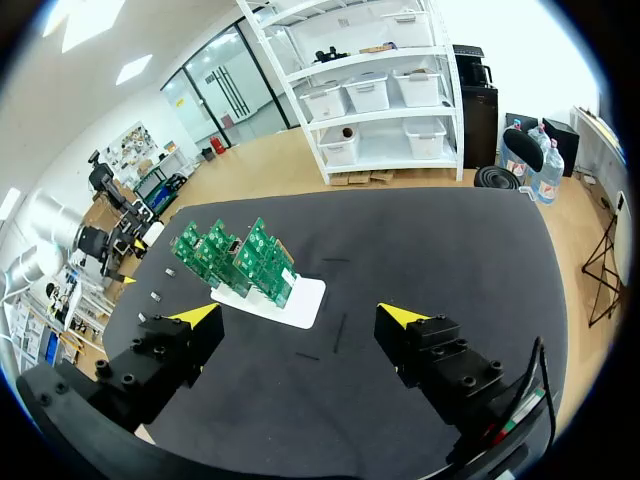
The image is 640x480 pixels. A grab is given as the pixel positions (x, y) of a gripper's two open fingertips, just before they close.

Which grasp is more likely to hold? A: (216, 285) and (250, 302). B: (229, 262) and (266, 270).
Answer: B

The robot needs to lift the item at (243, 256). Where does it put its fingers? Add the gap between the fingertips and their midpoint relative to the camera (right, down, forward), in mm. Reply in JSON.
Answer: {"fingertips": [[242, 283], [268, 228]], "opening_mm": 79, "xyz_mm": [-58, 25, 239]}

